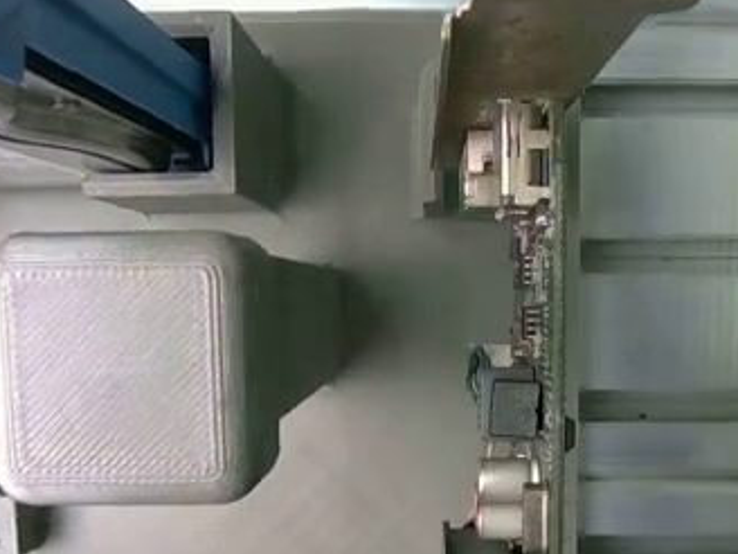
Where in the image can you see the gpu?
(536, 352)

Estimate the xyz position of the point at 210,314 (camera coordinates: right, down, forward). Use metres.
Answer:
(-0.016, 0.004, 0.091)

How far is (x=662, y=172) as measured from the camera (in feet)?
0.75

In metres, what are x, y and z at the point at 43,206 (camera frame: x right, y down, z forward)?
(-0.083, -0.017, 0.237)

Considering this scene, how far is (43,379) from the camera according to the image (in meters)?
0.09

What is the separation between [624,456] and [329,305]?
90 millimetres

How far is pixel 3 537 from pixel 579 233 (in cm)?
16.7

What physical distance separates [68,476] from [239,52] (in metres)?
0.13

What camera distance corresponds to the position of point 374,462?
0.23m

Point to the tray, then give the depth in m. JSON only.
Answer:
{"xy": [376, 399], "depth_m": 0.230}

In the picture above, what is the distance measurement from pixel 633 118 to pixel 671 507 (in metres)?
0.10

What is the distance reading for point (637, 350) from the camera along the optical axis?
22.8 cm

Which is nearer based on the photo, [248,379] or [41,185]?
[248,379]

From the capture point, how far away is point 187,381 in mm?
91

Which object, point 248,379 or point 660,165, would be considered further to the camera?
point 660,165

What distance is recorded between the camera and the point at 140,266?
0.302 feet

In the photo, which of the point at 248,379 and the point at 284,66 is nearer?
the point at 248,379

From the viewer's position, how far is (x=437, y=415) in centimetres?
22.8

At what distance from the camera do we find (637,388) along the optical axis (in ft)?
0.75
